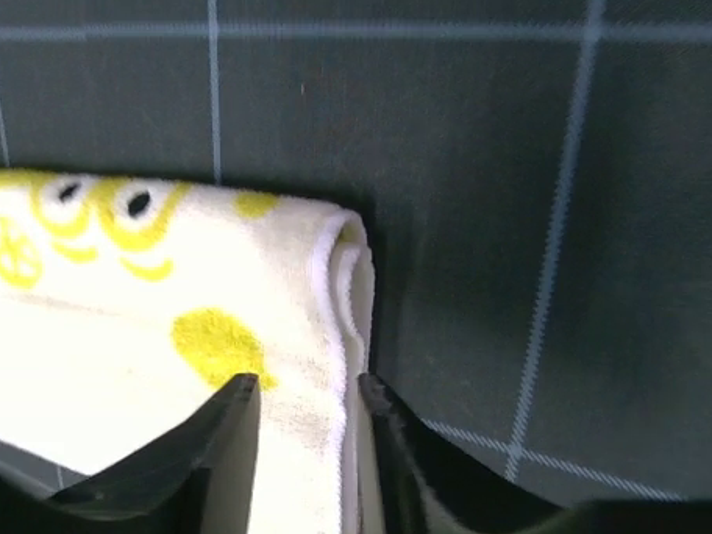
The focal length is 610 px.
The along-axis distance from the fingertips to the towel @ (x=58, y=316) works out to seven centimetres.
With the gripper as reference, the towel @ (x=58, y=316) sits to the left.
